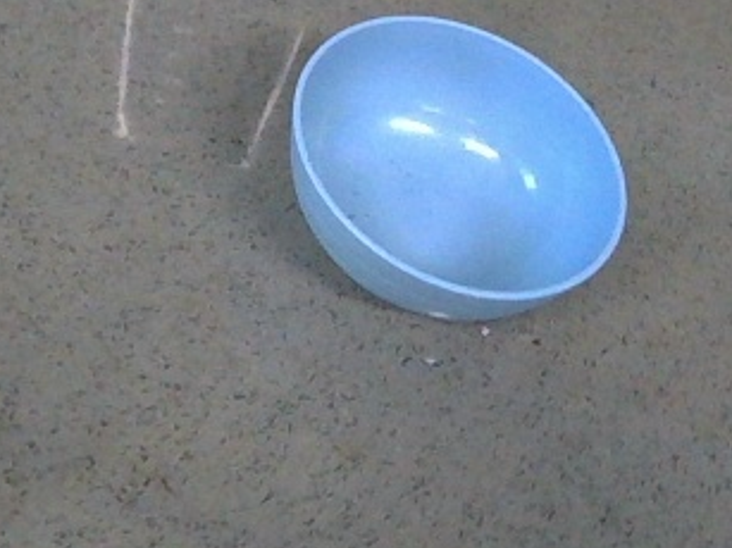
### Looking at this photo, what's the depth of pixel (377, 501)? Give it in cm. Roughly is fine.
Around 34 centimeters.

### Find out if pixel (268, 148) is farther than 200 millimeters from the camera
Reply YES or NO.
YES.

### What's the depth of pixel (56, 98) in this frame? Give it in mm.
Around 392 millimeters.

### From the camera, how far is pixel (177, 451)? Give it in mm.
Around 323 millimeters.

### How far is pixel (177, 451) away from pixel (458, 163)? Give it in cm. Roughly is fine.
Around 18 centimeters.

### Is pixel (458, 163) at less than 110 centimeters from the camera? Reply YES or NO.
YES.

